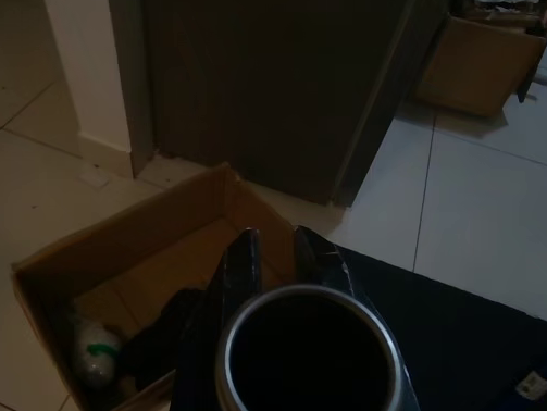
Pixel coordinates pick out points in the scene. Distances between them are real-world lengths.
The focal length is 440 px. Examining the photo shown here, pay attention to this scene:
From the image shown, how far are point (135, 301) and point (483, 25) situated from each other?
3.527ft

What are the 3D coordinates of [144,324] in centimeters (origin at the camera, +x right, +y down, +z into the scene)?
(-25.1, 23.0, 83.0)

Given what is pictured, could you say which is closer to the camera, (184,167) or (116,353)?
(116,353)

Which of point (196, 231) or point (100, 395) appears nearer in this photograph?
point (100, 395)

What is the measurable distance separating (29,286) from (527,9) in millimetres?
1326

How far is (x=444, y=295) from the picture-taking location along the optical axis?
969mm

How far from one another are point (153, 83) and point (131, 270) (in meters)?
0.395

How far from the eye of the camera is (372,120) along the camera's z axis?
2.757ft

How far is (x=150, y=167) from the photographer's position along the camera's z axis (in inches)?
43.11

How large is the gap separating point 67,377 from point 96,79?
54.5 cm

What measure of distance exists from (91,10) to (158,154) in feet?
1.441

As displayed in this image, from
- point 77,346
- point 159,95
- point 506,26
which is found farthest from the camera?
point 506,26

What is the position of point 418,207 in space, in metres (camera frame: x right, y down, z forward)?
(0.359, 0.005, 1.113)

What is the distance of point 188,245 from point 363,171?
1.350ft

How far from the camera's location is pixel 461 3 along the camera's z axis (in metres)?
1.160

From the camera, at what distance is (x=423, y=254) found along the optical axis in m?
1.030

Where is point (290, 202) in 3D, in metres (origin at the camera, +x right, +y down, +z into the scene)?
(0.039, -0.006, 1.051)

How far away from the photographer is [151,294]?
0.863 meters

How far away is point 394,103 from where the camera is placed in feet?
2.721

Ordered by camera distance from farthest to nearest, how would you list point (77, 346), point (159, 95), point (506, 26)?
point (506, 26) > point (159, 95) > point (77, 346)

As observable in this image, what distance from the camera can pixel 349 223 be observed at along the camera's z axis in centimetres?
104.5

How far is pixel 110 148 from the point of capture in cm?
99.1

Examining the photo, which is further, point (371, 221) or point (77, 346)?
point (371, 221)
